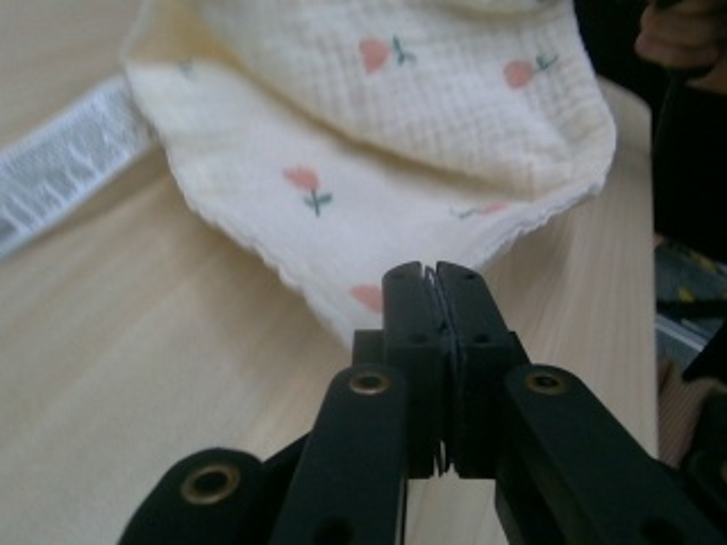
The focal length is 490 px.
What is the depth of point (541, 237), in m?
0.261
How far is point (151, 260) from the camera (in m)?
0.176
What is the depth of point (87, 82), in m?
0.226
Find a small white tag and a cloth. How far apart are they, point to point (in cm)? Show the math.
Small white tag: pixel (14, 194), depth ≈ 17.5 cm
Cloth: pixel (387, 130), depth ≈ 21.4 cm
Gap across the image ≈ 13.9 cm
Depth gap = 21.4 - 17.5 = 3.9 cm
Straight-line distance = √(gap across the image² + depth gap²) = √(13.9² + 3.9²) = 14.4 cm
